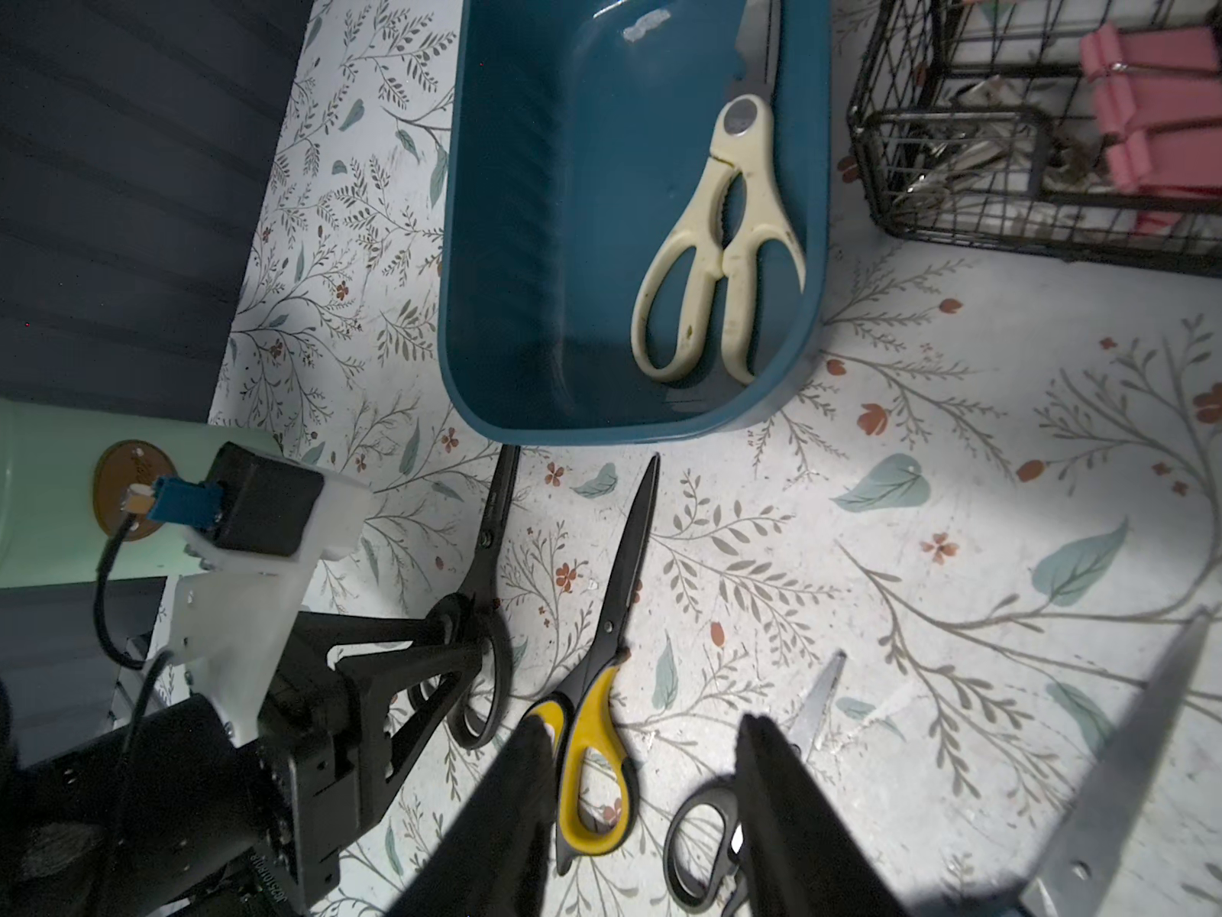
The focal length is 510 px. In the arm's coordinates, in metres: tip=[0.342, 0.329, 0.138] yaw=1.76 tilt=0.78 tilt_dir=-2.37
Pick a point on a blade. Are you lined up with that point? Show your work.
Blade: at (1067, 886)
Going straight down, the gripper lands at: (804, 638)
Gap right in the image ≈ 0.077 m
Gap up in the image ≈ -0.060 m
Image right, in the arm's axes = (cos(yaw), sin(yaw)) = (cos(1.76), sin(1.76)) = (-0.188, 0.982)
Image up, in the arm's axes = (-sin(yaw), cos(yaw)) = (-0.982, -0.188)
Move = gap right × image right + gap up × image up = 0.077 × (-0.188, 0.982) + (-0.060) × (-0.982, -0.188) = (0.044, 0.087) m
Goal = tip + move = (0.342, 0.329) + (0.044, 0.087) = (0.386, 0.416) m
Distance to move = √(0.044² + 0.087²) = 0.097 m
Lined up (within 0.02 m)? 0.097 ≥ 0.02, so no
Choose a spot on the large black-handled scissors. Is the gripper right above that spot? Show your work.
Large black-handled scissors: at (467, 619)
Going straight down, the gripper lands at: (804, 638)
Gap right in the image ≈ -0.177 m
Gap up in the image ≈ -0.005 m (measured in the arm's xy plane; from this camera angle, the point appears above the landing spot)
Image right, in the arm's axes = (cos(yaw), sin(yaw)) = (cos(1.76), sin(1.76)) = (-0.188, 0.982)
Image up, in the arm's axes = (-sin(yaw), cos(yaw)) = (-0.982, -0.188)
Move = gap right × image right + gap up × image up = -0.177 × (-0.188, 0.982) + (-0.005) × (-0.982, -0.188) = (0.038, -0.173) m
Goal = tip + move = (0.342, 0.329) + (0.038, -0.173) = (0.380, 0.156) m
Distance to move = √(0.038² + (-0.173)²) = 0.177 m
Lined up (within 0.02 m)? 0.177 ≥ 0.02, so no
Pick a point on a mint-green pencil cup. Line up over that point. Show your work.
Mint-green pencil cup: at (43, 466)
Going straight down, the gripper lands at: (804, 638)
Gap right in the image ≈ -0.381 m
Gap up in the image ≈ 0.070 m
Image right, in the arm's axes = (cos(yaw), sin(yaw)) = (cos(1.76), sin(1.76)) = (-0.188, 0.982)
Image up, in the arm's axes = (-sin(yaw), cos(yaw)) = (-0.982, -0.188)
Move = gap right × image right + gap up × image up = -0.381 × (-0.188, 0.982) + 0.070 × (-0.982, -0.188) = (0.003, -0.387) m
Goal = tip + move = (0.342, 0.329) + (0.003, -0.387) = (0.345, -0.058) m
Distance to move = √(0.003² + (-0.387)²) = 0.387 m
Already lined up (within 0.02 m)? 0.387 ≥ 0.02, so no
